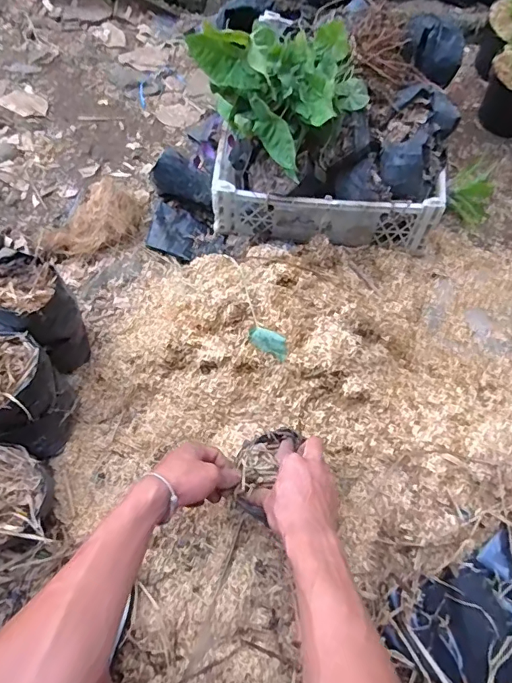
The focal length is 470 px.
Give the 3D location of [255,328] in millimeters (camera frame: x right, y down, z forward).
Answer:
(0, -19, 681)

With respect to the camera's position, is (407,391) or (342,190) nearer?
(407,391)

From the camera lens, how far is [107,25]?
3.852 feet

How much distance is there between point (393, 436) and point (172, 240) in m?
0.514

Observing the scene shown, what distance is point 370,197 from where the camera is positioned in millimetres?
779

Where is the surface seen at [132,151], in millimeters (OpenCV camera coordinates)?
(-261, -402, 987)

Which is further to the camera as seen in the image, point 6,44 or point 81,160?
point 6,44

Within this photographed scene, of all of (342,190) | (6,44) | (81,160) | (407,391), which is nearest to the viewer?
(407,391)

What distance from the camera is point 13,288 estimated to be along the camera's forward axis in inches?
24.14

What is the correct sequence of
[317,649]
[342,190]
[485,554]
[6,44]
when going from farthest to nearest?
[6,44] → [342,190] → [485,554] → [317,649]

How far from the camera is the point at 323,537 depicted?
18.14 inches

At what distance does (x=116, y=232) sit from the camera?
82.5cm

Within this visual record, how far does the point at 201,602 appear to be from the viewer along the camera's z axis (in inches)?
23.83

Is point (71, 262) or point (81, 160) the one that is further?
point (81, 160)

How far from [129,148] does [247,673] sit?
95.0cm

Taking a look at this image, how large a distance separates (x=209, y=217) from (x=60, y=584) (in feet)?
2.240

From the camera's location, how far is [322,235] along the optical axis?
81.4 cm

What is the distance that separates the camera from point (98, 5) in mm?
1178

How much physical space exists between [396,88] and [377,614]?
2.643 ft

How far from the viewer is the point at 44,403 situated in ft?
1.948

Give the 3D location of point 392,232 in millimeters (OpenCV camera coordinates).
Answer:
(242, -194, 827)

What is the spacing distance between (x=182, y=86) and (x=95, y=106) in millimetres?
207

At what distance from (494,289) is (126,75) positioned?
94.6 cm
